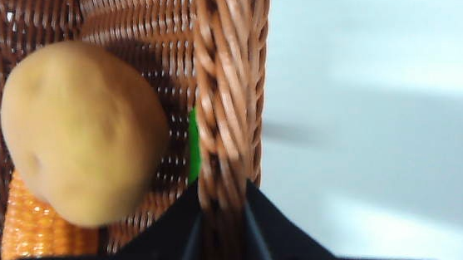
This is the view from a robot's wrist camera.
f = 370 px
The true width of the potato at <85, 128> is 0.073 m.
The photo places the corn at <35, 232> at a depth of 0.179 m.
The potato at <85, 128> is at a depth of 0.143 m.
